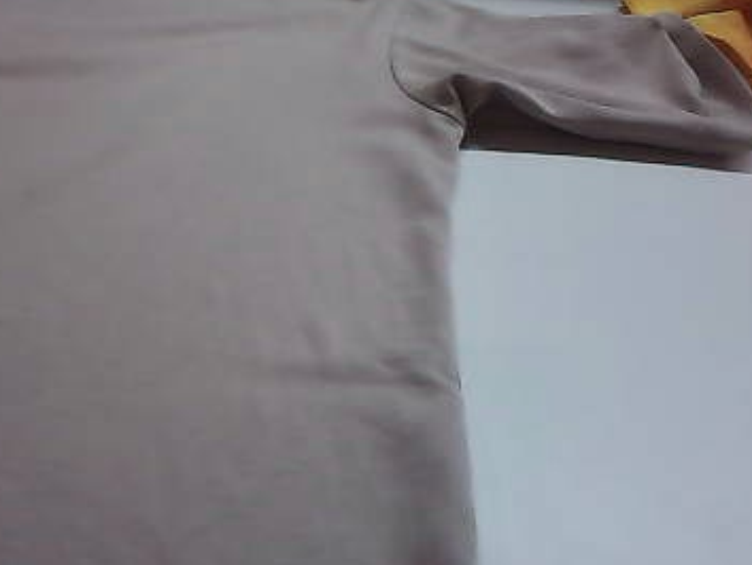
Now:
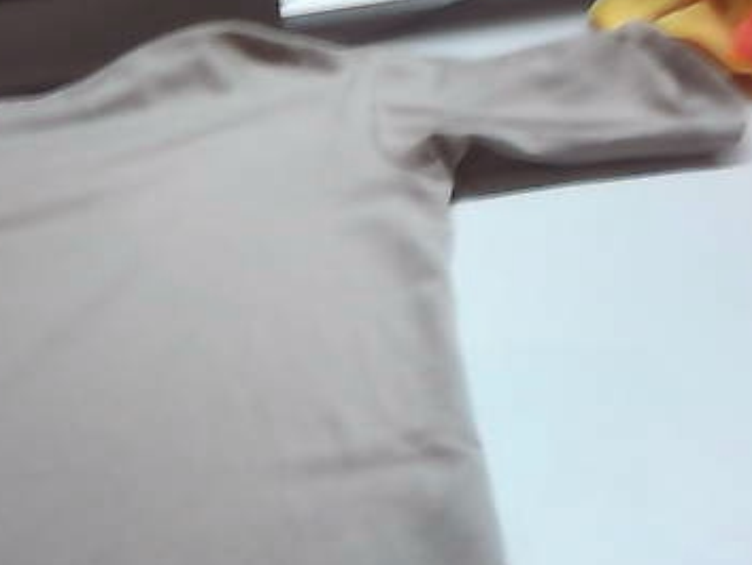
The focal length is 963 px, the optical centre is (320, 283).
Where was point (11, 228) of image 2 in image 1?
[2, 76]
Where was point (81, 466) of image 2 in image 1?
[46, 322]
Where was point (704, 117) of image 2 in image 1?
[723, 119]
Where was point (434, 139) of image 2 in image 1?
[454, 80]
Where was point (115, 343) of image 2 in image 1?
[98, 210]
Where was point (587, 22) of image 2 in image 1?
[619, 5]
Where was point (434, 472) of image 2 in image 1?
[410, 398]
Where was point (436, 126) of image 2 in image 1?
[457, 69]
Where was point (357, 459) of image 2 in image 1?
[334, 371]
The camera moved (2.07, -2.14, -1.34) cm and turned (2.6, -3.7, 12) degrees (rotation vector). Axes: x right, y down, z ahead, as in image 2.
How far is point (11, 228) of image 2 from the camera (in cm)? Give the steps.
In image 1: (2, 76)
Lens distortion: small
Corrected for the turn = (2, 76) rotated by (-2.6, 3.7, -12) degrees = (41, 187)
Shift in y = 187 - 228 = -41 px
Pixels from centre = 187 - 283 = -96 px
Depth = (focal length × move down - pixels from centre × move ahead) / shift = (963 × (-2.14) - (-96) × (-1.34)) / (-41) = (-2060.82 - 128.64) / (-41) = -2189.46 / (-41) = 53.4 cm
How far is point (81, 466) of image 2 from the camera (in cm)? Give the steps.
In image 1: (46, 322)
Lens distortion: small
Corrected for the turn = (46, 322) rotated by (-2.6, 3.7, -12) degrees = (129, 414)
Shift in y = 414 - 466 = -52 px
Pixels from centre = 414 - 283 = 131 px
Depth = (focal length × move down - pixels from centre × move ahead) / shift = (963 × (-2.14) - 131 × (-1.34)) / (-52) = (-2060.82 - (-175.54)) / (-52) = -1885.28 / (-52) = 36.3 cm
